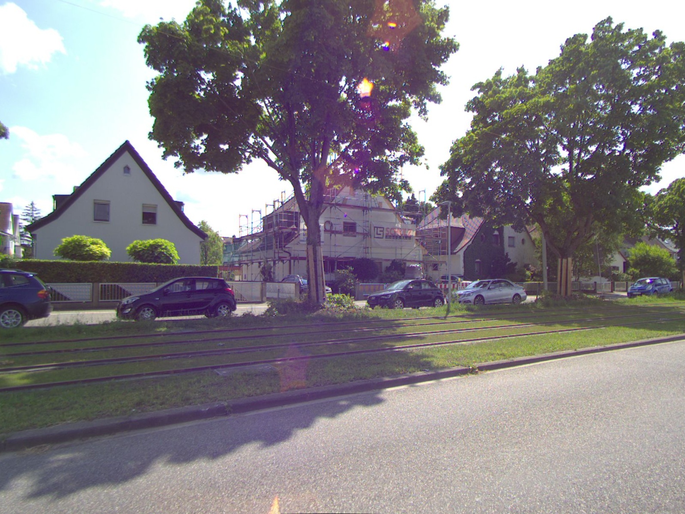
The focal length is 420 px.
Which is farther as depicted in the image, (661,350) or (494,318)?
(494,318)

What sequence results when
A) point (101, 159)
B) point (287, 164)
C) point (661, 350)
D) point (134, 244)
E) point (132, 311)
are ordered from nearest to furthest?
point (661, 350) < point (132, 311) < point (287, 164) < point (134, 244) < point (101, 159)

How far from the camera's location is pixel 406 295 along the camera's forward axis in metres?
19.1

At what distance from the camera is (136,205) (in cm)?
2556

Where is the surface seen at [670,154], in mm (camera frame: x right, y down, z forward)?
(17063, -5126, 22429)

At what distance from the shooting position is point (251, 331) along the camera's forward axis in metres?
10.4

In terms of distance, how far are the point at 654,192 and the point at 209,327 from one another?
120ft

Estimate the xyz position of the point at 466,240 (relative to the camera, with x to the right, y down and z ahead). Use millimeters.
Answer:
(11947, -1483, 41050)

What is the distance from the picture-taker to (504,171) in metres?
25.1

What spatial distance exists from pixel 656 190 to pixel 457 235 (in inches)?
628

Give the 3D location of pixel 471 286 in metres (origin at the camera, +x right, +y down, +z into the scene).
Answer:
(6.48, 1.44, 21.39)

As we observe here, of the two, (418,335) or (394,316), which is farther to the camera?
(394,316)

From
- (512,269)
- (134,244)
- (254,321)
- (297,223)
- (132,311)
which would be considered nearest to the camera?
(254,321)

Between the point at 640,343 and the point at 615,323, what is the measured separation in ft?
11.5

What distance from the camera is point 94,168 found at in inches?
957

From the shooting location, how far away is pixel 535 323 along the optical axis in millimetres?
12803

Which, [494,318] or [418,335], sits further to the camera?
[494,318]

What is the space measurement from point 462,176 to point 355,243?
959cm

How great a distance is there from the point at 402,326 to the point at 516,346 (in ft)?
13.5

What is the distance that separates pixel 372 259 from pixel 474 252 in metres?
13.8

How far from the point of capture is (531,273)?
40.6m

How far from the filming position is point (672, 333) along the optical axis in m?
10.7

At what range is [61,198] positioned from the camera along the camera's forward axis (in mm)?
23292
